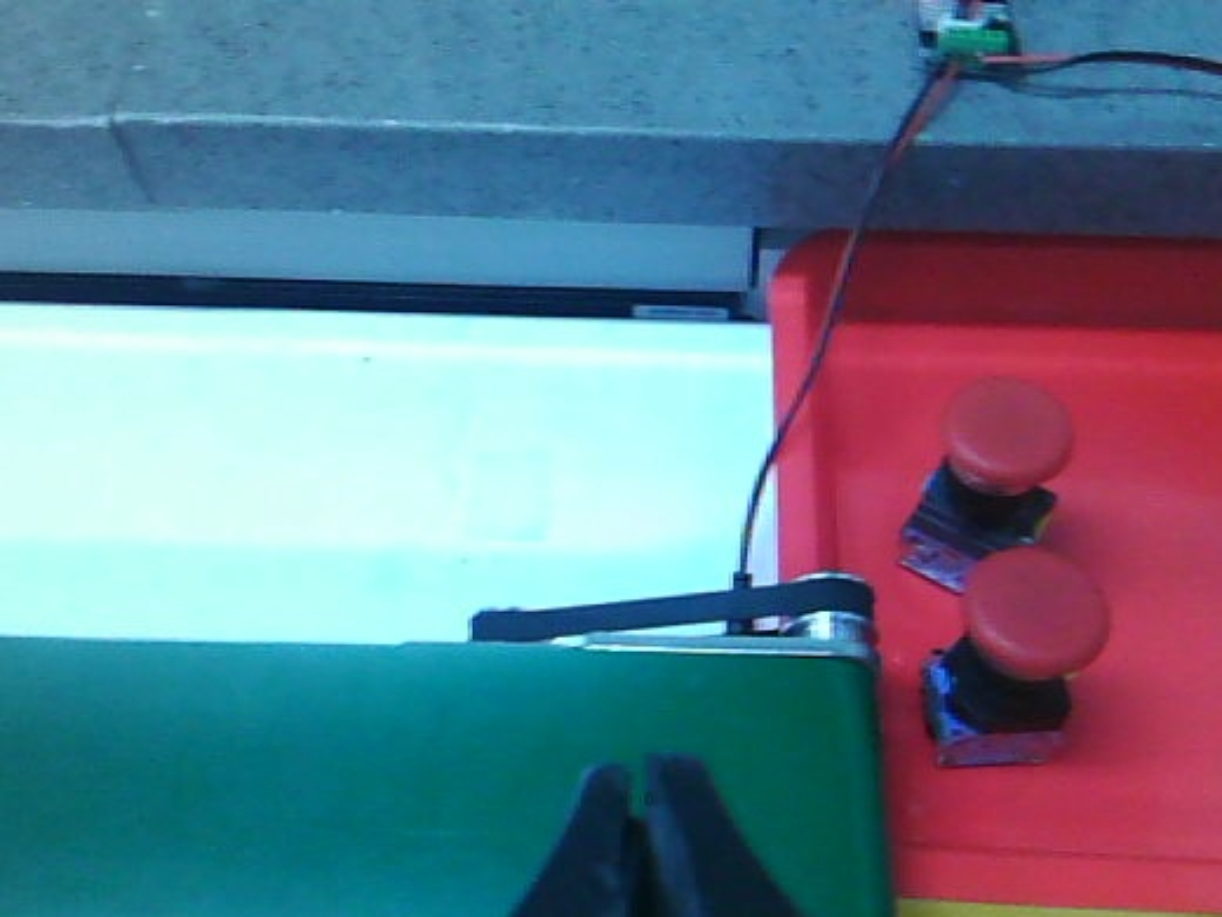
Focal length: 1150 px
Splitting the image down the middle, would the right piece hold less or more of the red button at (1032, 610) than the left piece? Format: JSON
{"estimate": "more"}
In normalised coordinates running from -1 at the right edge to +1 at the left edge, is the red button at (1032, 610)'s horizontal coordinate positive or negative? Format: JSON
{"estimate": "negative"}
